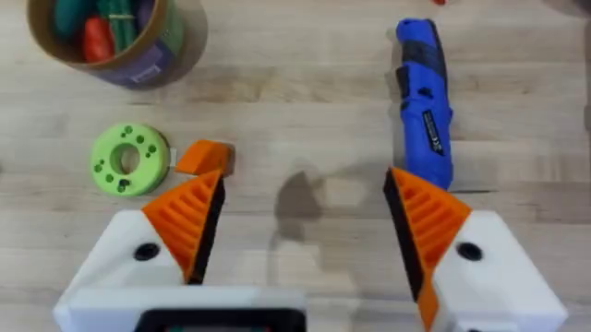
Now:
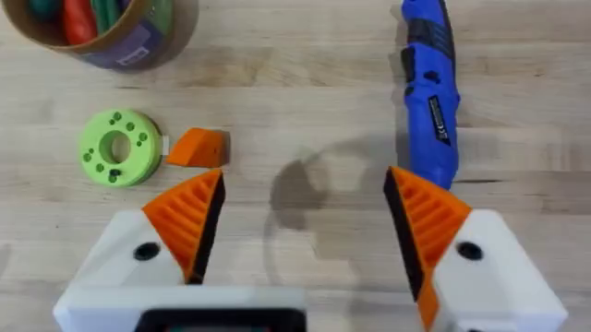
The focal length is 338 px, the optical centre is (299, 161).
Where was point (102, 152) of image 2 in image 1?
[112, 163]
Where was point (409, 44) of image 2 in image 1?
[403, 64]
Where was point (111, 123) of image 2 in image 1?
[122, 136]
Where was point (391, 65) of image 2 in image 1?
[387, 83]
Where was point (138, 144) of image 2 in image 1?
[147, 155]
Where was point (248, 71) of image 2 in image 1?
[253, 88]
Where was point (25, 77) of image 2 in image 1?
[42, 93]
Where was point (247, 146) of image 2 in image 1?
[252, 158]
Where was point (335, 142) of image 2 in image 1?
[335, 154]
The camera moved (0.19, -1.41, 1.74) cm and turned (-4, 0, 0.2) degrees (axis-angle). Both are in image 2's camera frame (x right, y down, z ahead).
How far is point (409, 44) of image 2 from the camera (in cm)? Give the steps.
Same point in image 1: (403, 64)
Lens distortion: small
With the camera's turn undone = (403, 64) rotated by (4, 0, -0.2) degrees = (405, 38)
Disparity in y = 38 − 44 = -6 px, too small to triangulate
Depth ≈ 34.8 cm
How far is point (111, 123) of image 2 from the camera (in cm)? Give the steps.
Same point in image 1: (122, 136)
Lens distortion: small
With the camera's turn undone = (122, 136) rotated by (4, 0, -0.2) degrees = (121, 113)
Disparity in x = 121 − 111 = 10 px
Pixels from centre = 121 − 299 = -178 px
Depth = (focal length × move right − pixels from centre × move ahead) ÷ disparity = (338 × 0.19 − (-178) × 1.74) ÷ 10 = (64.22 − (-309.72)) ÷ 10 = 373.94 ÷ 10 = 37.4 cm
